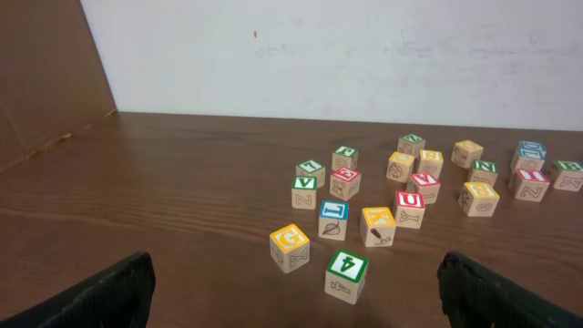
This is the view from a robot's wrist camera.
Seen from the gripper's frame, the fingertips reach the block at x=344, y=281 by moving 4.4 cm to the right, 12.8 cm down and 11.2 cm forward.
